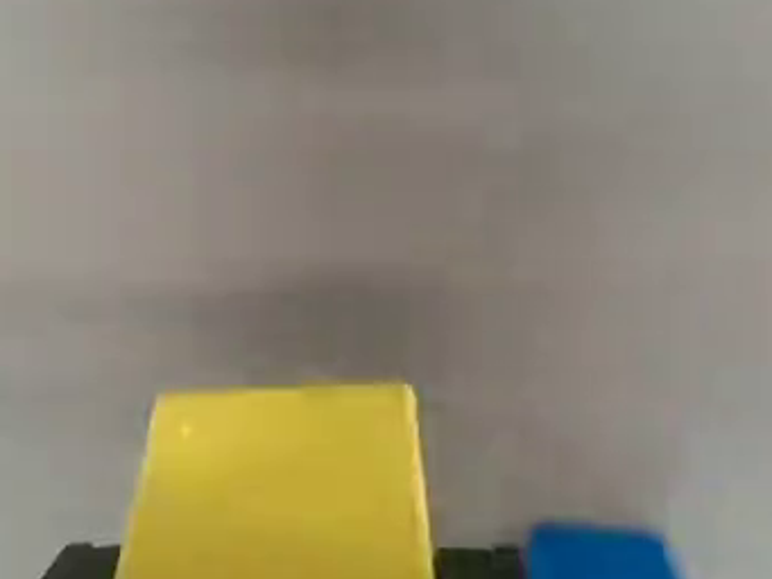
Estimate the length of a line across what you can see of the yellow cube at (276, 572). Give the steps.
True size ≈ 4.5 cm
Edges: (116, 572), (433, 572)
Size in the image = 433 - 116 = 317 px
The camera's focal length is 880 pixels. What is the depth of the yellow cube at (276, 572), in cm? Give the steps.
Depth = focal length × true size / size in the image = 880 × 4.5 / 317 = 12.5 cm
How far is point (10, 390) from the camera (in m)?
0.30
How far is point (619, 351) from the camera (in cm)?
28.9
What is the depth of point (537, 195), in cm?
26.1
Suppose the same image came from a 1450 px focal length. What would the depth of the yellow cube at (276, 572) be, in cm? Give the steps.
Depth = focal length × true size / size in the image = 1450 × 4.5 / 317 = 20.6 cm
